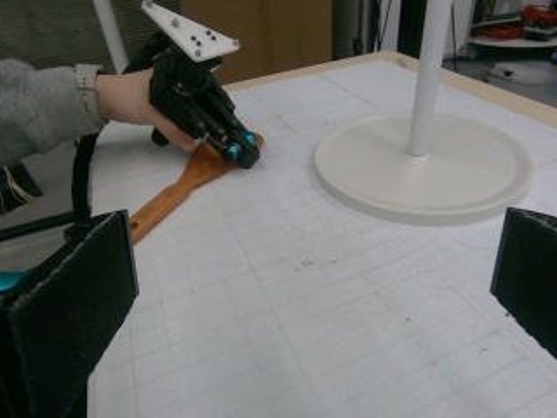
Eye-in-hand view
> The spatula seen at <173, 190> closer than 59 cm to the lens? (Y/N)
Y
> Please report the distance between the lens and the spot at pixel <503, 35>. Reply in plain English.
Seen from the camera, the spot at pixel <503, 35> lies at a depth of 267.3 cm.
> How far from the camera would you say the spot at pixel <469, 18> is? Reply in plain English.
Along the camera's viewing axis, the spot at pixel <469, 18> is 269.1 cm out.
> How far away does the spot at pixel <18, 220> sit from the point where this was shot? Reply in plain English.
The camera is separated from the spot at pixel <18, 220> by 168.3 cm.
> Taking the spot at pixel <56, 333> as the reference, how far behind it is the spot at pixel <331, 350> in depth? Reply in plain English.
The front-to-back separation from the spot at pixel <56, 333> back to the spot at pixel <331, 350> is 17.0 cm.
